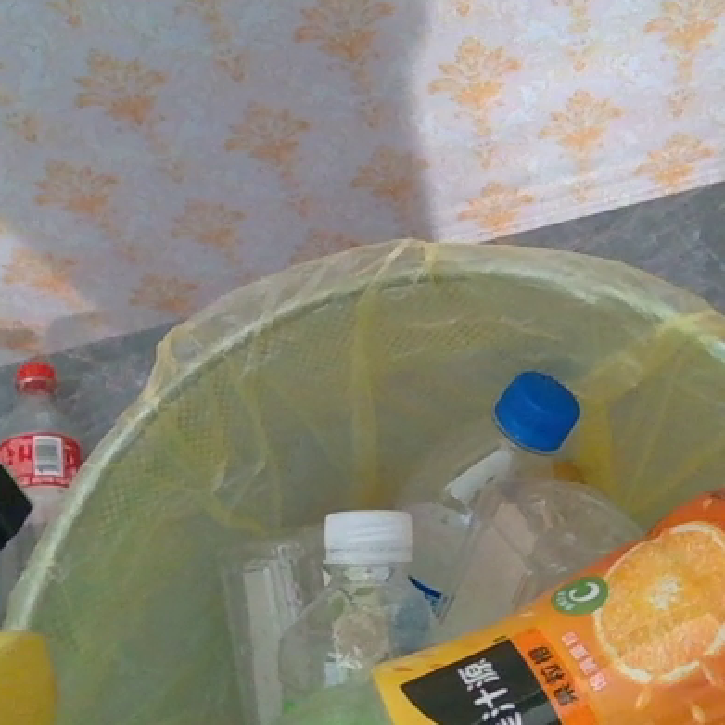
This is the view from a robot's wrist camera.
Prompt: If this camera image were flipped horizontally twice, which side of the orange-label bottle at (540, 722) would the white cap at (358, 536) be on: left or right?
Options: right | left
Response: left

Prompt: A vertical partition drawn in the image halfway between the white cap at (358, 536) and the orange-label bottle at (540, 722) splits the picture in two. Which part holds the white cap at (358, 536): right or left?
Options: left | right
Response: left

